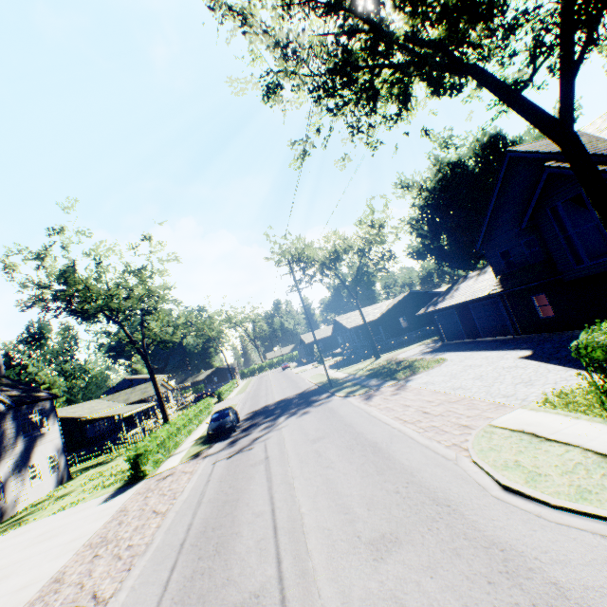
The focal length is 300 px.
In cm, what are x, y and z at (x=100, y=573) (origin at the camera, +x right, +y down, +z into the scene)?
(-579, 768, 864)

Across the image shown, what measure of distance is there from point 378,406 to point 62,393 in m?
75.6

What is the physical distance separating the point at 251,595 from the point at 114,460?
27797mm

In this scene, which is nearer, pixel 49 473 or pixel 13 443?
pixel 13 443

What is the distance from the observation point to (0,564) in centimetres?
1188

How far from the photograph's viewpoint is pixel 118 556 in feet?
30.5

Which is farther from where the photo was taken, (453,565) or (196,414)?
(196,414)

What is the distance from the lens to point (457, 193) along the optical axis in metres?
52.0

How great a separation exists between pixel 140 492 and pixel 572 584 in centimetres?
1683

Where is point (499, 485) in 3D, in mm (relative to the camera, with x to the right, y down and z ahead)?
(4348, 4032, 6738)

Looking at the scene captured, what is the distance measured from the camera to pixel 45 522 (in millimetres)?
15539

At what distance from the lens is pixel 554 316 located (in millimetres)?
18781

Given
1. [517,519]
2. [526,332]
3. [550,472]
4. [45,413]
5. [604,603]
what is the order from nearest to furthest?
[604,603], [517,519], [550,472], [526,332], [45,413]

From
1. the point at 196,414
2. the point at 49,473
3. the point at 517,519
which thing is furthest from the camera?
the point at 196,414

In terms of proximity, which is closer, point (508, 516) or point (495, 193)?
point (508, 516)

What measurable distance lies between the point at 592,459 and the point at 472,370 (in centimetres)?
1088

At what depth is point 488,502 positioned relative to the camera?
20.8 feet

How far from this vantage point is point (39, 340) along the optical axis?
234 feet

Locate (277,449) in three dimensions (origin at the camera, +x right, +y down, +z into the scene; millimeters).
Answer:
(-1252, 6989, 14570)

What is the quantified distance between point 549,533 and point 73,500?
23376mm

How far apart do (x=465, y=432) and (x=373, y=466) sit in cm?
313

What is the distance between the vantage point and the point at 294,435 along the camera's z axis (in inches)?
622

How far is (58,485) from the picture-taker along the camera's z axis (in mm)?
23844
